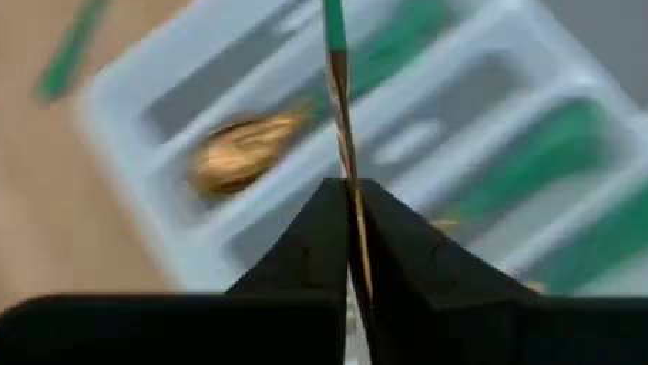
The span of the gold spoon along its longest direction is four inches.
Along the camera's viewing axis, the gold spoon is twelve inches out.
